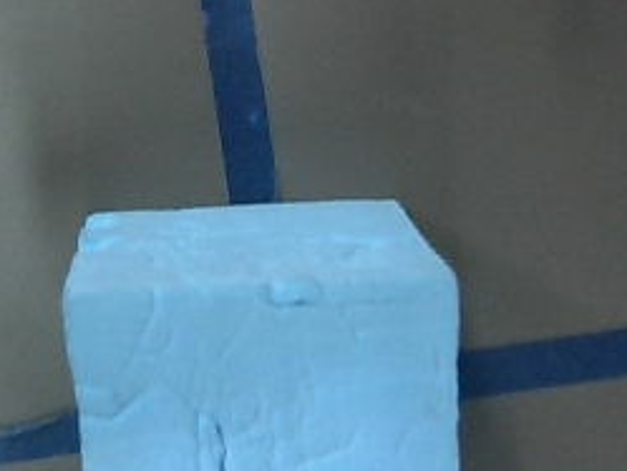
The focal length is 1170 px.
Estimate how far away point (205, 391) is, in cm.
17.0
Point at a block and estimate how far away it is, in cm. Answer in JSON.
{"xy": [268, 434], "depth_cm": 17.1}
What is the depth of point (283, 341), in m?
0.17
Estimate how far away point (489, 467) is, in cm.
23.0
